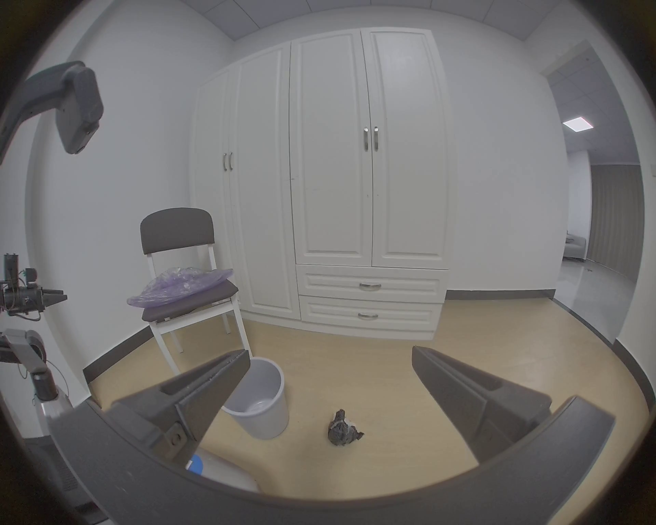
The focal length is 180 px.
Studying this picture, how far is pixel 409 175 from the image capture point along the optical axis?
700 millimetres

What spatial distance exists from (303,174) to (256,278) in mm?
659

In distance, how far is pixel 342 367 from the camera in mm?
785

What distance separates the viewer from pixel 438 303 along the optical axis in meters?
0.827

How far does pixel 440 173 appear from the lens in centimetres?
66.2

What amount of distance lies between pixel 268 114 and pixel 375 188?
0.698 metres

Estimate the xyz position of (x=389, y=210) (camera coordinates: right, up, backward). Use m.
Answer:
(0.278, 0.240, -0.767)

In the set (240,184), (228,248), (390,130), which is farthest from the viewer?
(228,248)

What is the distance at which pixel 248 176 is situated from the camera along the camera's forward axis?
0.864 metres

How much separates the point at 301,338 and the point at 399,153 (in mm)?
1104

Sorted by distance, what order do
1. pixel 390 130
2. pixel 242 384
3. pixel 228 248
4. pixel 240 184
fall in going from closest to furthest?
pixel 242 384 → pixel 390 130 → pixel 240 184 → pixel 228 248

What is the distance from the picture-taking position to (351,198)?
789 mm

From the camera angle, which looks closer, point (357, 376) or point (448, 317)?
point (357, 376)

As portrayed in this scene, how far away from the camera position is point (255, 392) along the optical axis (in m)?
0.567

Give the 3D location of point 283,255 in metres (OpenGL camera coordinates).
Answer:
(-0.248, 0.045, -0.951)

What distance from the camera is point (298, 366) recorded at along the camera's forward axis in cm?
79.9

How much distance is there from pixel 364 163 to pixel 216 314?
90.4 cm

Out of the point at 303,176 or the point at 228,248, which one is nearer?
the point at 303,176

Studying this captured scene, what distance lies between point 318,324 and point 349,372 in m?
0.356

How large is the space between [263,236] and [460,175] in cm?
147.5

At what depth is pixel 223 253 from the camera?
1048mm

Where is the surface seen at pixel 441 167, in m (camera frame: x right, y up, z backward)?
(0.508, 0.430, -0.652)

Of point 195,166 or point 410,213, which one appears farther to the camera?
point 195,166
